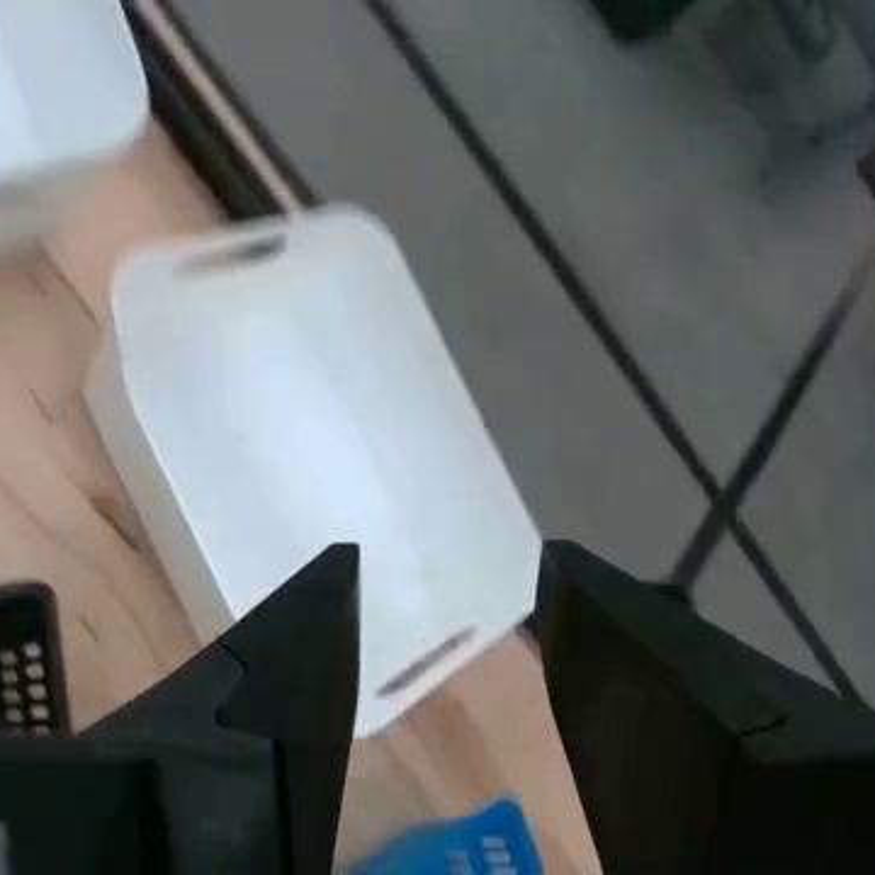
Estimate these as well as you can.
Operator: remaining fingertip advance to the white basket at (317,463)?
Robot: 0.280 m
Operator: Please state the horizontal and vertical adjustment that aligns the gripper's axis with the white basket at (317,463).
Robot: left by 0.046 m / down by 0.098 m
